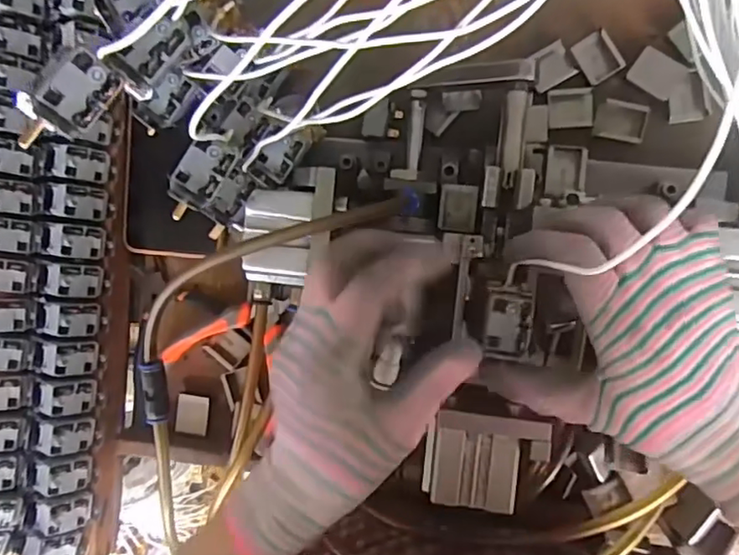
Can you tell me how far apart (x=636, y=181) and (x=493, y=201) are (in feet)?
0.361

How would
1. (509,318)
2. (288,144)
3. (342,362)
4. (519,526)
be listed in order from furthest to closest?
(519,526), (288,144), (509,318), (342,362)

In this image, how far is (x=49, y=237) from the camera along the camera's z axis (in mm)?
427

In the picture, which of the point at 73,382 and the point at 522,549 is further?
the point at 73,382

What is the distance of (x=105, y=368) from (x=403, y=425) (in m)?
0.275

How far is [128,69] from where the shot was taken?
0.913 ft

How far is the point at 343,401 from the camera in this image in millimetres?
271

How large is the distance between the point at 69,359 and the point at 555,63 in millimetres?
404

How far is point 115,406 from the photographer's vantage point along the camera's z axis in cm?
46.5

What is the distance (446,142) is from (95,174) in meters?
0.254

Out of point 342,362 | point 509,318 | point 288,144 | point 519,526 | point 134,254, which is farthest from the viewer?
point 134,254

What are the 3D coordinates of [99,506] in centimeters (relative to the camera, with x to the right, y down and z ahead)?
(-20.6, 17.5, 45.9)

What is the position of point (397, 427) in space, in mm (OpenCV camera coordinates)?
(13, 70, 278)

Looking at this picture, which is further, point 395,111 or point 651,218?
point 395,111

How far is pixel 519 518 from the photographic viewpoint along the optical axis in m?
0.400

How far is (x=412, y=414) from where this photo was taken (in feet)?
0.917

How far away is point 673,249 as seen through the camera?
0.906 ft

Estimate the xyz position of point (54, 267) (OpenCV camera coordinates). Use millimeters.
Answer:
(-220, -7, 421)

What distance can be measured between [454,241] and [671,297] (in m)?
0.130

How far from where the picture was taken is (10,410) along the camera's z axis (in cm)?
43.7

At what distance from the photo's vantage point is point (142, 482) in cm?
101.8

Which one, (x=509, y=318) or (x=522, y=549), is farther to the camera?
(x=522, y=549)

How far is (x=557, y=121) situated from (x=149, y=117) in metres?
0.271
